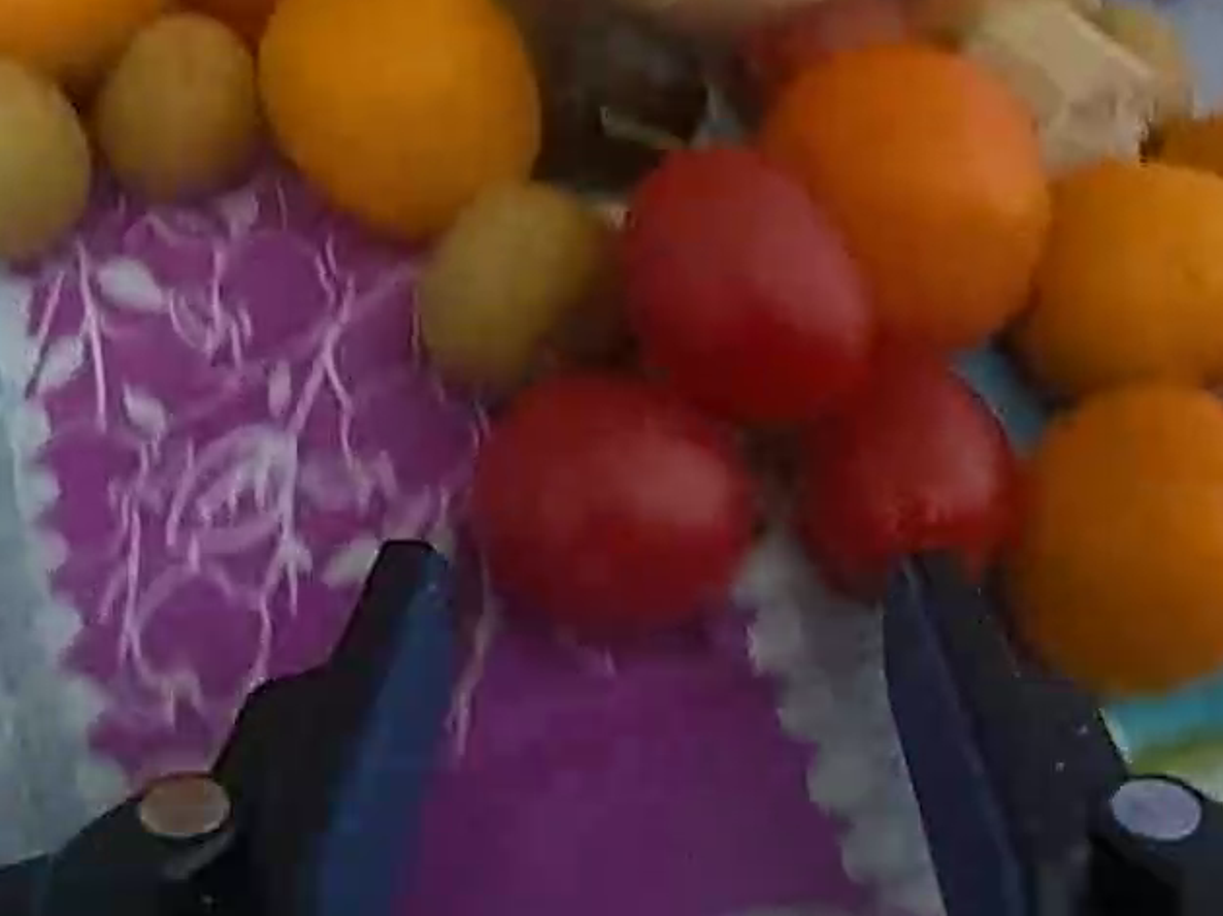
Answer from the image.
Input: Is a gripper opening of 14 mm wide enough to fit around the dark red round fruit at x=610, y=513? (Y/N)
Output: N
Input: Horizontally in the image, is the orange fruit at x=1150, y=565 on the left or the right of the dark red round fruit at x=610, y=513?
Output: Right
